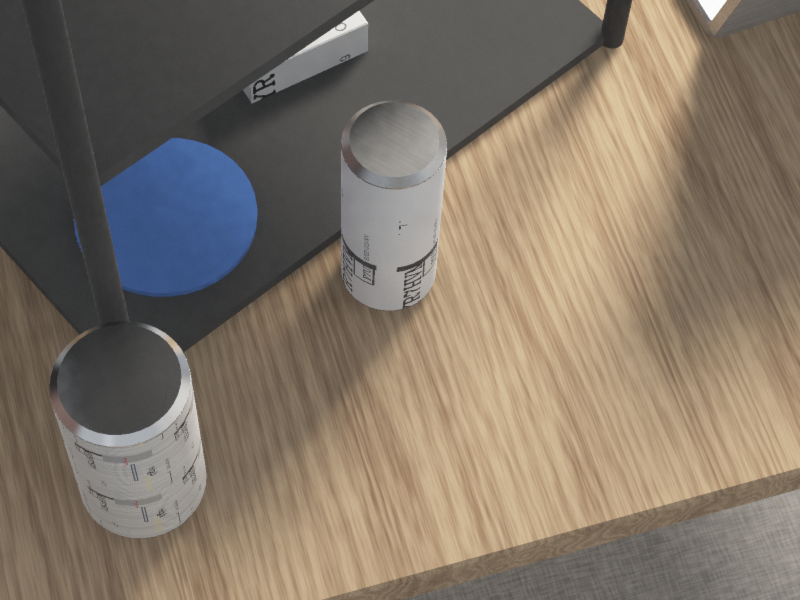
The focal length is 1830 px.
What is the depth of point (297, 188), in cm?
104.6
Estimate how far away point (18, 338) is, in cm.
100.4
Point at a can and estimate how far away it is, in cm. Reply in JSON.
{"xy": [391, 203], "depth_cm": 91.6}
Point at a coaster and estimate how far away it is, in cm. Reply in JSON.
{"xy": [179, 219], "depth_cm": 102.9}
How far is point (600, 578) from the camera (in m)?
1.872
